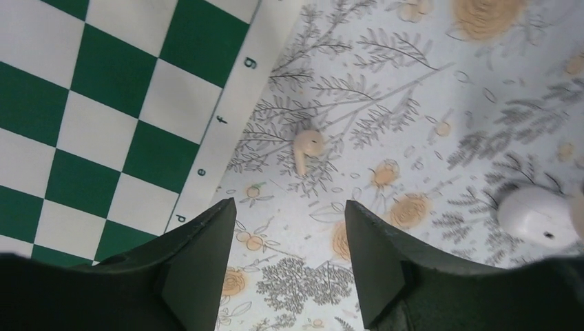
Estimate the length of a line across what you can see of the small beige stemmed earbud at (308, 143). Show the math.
Physical span ≈ 2.5 cm
Opposite edges: (294, 162), (318, 132)
Span in the image = √((318 - 294)² + (162 - 132)²) = 38 px
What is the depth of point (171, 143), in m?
0.178
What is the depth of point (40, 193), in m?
0.182
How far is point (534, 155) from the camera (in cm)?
21.1
